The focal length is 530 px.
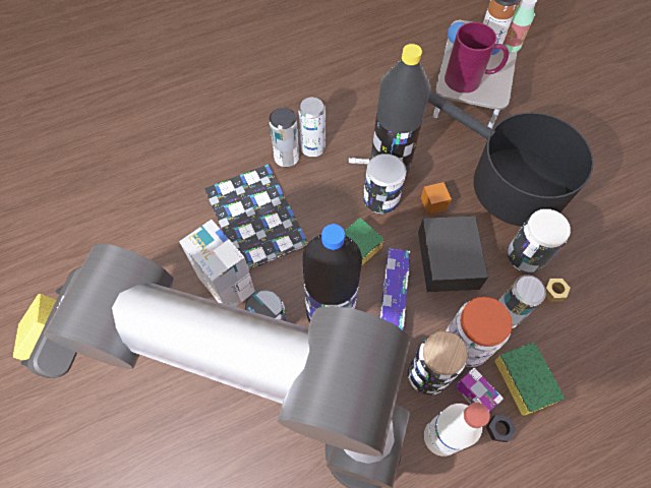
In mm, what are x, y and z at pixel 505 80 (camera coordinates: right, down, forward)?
(380, -345, 1123)

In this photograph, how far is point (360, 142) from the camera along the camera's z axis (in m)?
1.16

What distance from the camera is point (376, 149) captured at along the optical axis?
105.8 cm

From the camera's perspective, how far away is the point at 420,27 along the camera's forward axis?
1.32 m

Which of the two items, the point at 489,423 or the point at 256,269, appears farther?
the point at 256,269

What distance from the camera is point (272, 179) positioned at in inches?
43.54

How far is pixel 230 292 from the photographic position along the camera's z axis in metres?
0.93

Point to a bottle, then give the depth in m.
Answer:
(331, 270), 0.742 m

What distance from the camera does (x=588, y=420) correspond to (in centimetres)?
90.2

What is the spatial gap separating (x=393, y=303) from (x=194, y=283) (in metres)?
0.38

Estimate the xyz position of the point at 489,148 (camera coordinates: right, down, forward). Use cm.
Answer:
(34.5, -20.0, 111.4)

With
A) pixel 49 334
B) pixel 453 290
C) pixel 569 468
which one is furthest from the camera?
pixel 453 290

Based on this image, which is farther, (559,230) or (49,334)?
(559,230)

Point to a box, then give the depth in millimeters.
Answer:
[478, 389], 877 millimeters

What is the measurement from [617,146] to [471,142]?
1.049 feet

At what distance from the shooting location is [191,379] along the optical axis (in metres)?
0.93

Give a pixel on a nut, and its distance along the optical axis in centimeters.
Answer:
[508,425], 88.3 centimeters

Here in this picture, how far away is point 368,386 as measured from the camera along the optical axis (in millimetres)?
428

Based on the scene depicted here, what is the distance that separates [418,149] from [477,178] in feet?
0.48

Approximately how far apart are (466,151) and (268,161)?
43.0cm
